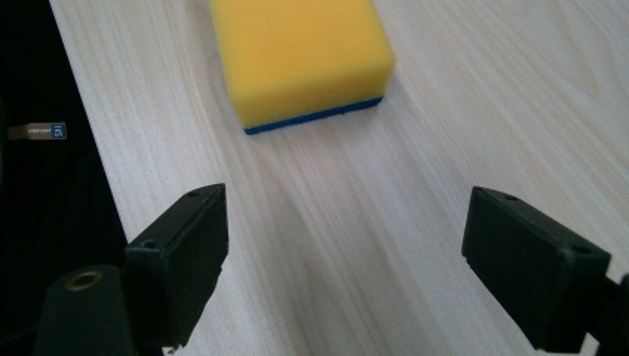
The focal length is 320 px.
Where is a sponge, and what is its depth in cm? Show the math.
Location: (300, 57)
Edges: (224, 68), (387, 36)
Apparent span = √((387 − 224)² + (68 − 36)²) = 166 px
Physical span ≈ 6.8 cm
Distance = focal length × physical span ÷ apparent span = 320 × 6.8 ÷ 166 = 13.1 cm
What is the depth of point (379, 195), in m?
0.148
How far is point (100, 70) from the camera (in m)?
0.165
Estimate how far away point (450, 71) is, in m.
0.165
